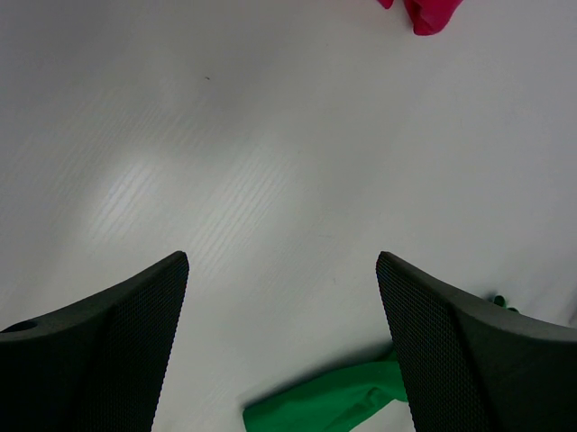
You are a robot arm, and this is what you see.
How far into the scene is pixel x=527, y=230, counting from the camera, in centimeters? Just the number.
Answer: 43.4
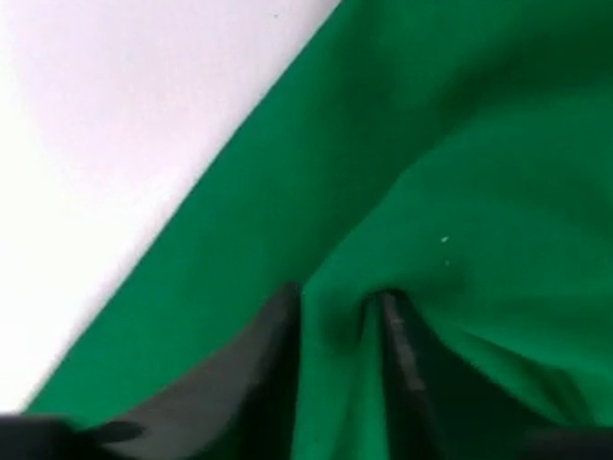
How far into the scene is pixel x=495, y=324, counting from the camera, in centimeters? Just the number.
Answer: 17.5
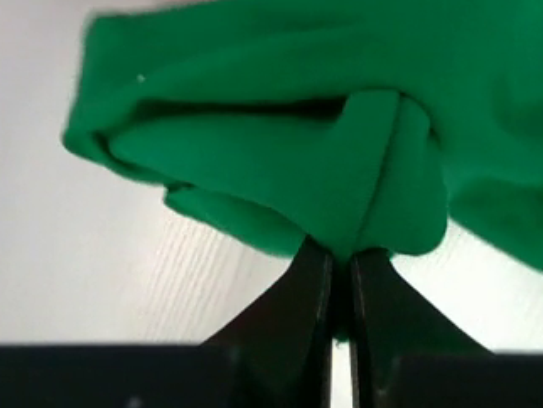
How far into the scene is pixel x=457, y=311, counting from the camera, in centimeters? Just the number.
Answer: 41.5
